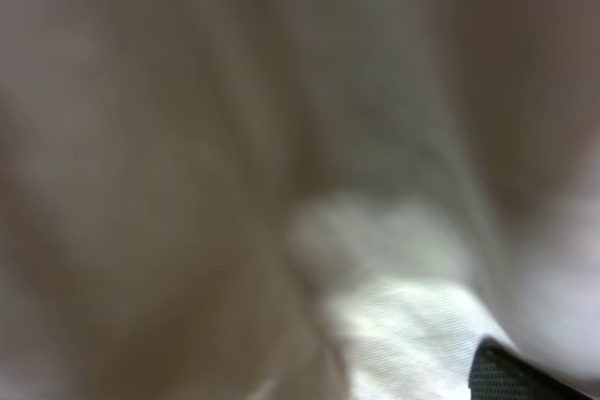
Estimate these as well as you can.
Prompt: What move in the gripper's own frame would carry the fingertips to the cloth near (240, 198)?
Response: left: 9 mm / up: 41 mm / forward: 7 mm

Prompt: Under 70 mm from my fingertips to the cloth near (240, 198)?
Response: yes

